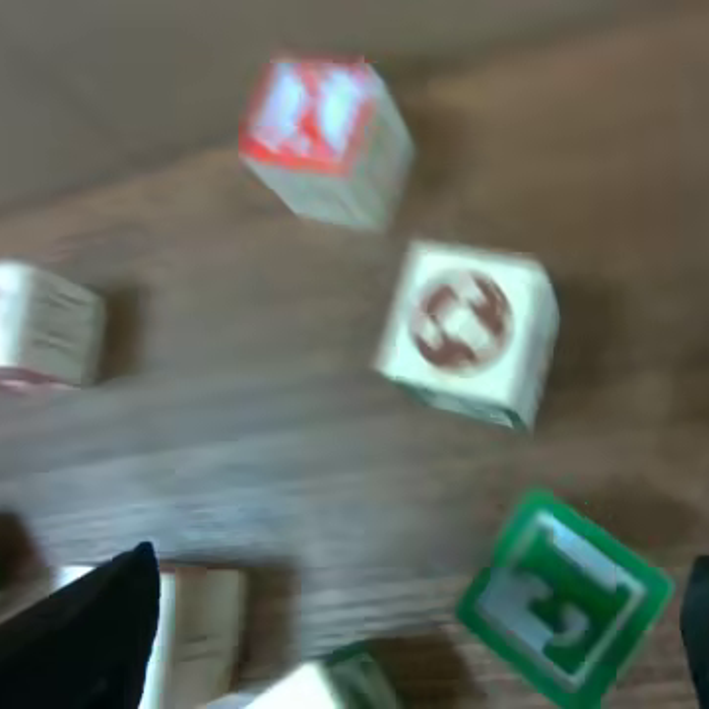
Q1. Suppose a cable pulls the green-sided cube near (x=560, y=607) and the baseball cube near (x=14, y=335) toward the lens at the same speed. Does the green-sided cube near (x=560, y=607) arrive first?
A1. Yes.

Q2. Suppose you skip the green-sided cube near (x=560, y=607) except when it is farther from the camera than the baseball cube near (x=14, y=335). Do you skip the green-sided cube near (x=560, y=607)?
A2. Yes.

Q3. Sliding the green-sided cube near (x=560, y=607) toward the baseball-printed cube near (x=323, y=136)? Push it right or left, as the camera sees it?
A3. Left.

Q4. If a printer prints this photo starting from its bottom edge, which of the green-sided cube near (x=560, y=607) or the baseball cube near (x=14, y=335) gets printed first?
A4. The green-sided cube.

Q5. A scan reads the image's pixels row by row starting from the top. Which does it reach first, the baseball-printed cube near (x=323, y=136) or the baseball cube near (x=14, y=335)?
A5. The baseball-printed cube.

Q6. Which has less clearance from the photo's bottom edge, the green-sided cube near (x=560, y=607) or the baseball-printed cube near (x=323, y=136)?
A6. The green-sided cube.

